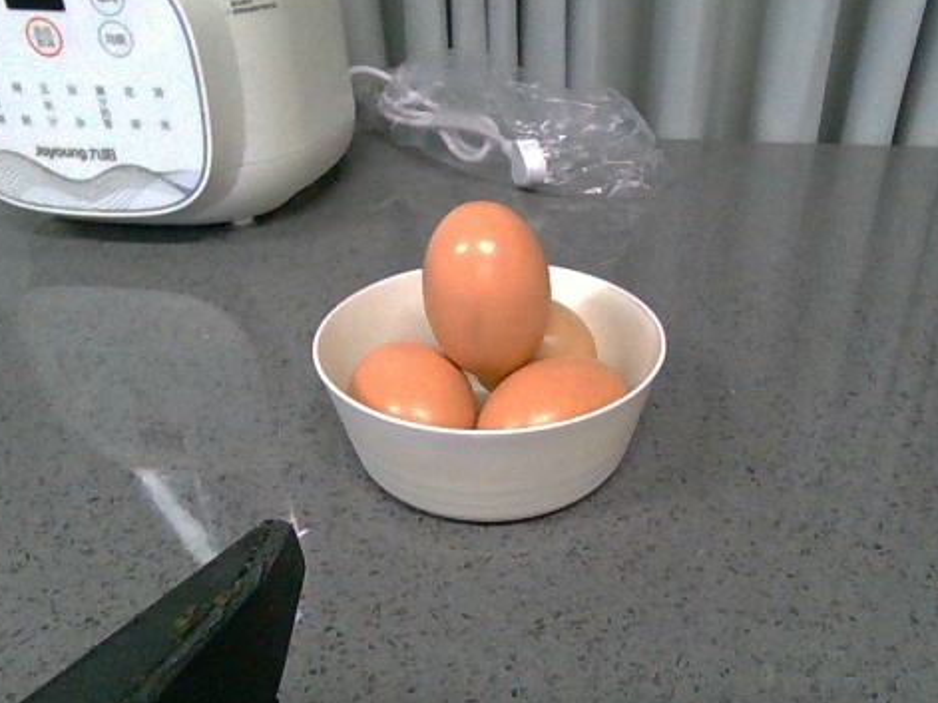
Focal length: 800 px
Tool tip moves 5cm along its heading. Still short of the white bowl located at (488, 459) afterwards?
Yes

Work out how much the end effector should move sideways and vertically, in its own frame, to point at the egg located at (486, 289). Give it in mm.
Go 27mm to the left and 35mm down.

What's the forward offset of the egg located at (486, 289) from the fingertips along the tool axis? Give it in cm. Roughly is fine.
Roughly 16cm ahead of the tips.

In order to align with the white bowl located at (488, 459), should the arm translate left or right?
I'd say left.

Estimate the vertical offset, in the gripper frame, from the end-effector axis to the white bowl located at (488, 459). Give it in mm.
The gripper should go 67mm down.

